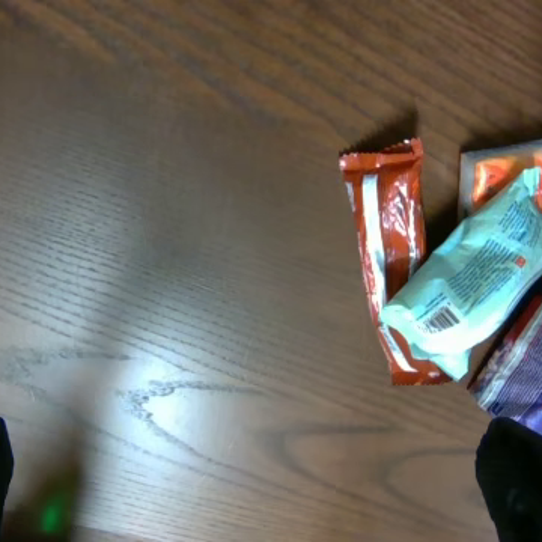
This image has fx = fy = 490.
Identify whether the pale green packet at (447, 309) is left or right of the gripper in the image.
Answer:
right
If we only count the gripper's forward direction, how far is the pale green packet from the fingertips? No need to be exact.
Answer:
18cm
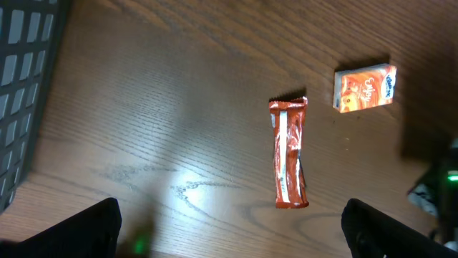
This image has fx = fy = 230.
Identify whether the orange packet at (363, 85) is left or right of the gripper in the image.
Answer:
right
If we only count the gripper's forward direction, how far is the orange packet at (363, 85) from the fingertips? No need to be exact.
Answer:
22cm
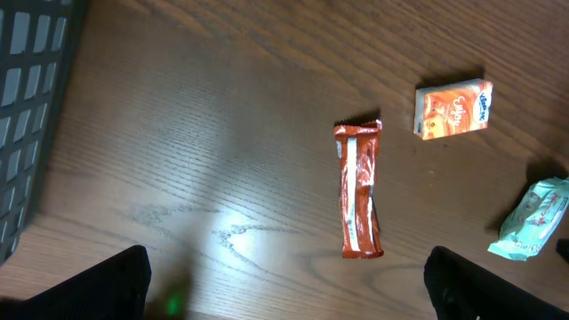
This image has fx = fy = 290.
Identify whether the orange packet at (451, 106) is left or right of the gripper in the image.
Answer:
right
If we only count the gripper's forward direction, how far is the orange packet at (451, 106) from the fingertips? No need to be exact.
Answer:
22cm
